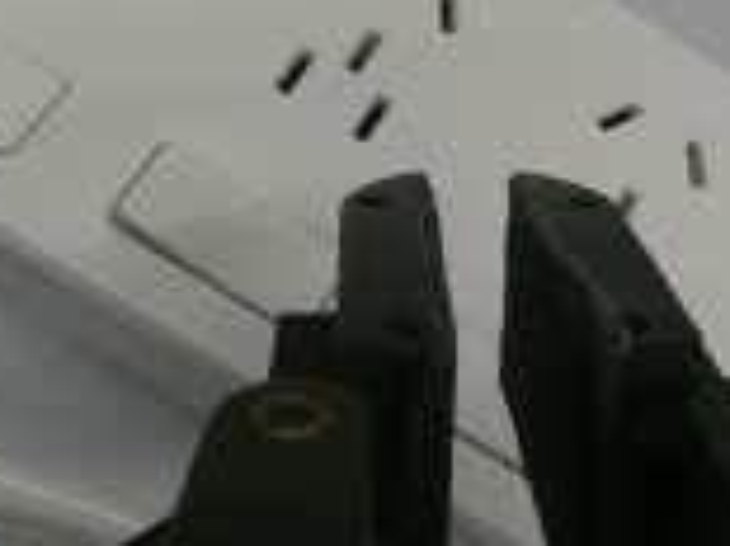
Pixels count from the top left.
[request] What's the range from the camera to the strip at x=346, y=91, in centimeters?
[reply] 14.4 cm from the camera.
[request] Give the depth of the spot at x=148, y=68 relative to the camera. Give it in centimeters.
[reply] I'd estimate 14.0 cm.
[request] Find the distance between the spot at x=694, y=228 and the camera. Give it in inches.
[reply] Around 5.8 in.
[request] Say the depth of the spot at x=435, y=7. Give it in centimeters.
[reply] Around 15.2 cm.
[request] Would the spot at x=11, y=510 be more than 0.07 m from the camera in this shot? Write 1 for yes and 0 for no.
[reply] 1
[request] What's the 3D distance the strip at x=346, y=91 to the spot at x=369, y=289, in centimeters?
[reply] The distance is about 6.5 cm.
